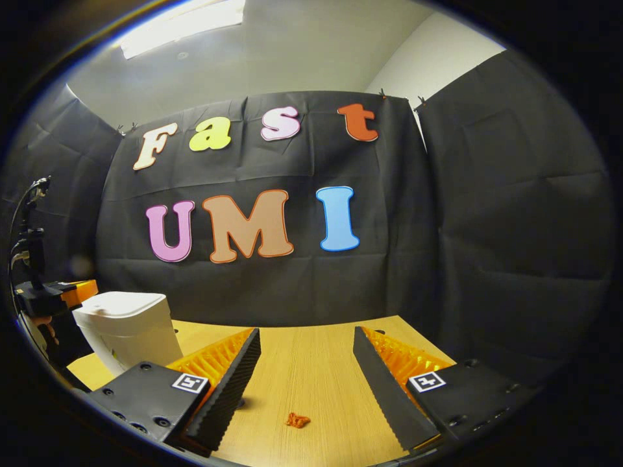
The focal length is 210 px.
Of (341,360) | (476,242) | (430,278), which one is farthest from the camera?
(430,278)

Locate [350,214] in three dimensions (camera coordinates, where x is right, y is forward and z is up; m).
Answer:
(0.162, 0.868, 0.092)

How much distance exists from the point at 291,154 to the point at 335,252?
518 mm

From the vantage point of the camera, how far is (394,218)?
866 mm

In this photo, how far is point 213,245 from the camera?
83.8 cm

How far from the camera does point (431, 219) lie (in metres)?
0.871

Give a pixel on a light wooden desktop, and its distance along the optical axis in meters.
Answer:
(308, 370), 0.471 meters

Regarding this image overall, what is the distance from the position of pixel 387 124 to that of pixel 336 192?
0.523 m

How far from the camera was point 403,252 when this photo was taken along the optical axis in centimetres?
85.2

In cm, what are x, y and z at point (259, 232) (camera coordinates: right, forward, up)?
(-20.7, 84.9, 0.8)

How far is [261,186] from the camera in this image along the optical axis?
86.6cm

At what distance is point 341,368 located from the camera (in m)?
0.466

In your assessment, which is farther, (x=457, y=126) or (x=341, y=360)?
(x=457, y=126)

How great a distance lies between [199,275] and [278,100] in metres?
1.084

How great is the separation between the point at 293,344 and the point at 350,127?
3.575ft

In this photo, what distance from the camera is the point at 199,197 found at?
0.859 metres

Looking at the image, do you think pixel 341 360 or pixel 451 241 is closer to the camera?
pixel 341 360

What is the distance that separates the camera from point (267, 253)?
84.2 cm
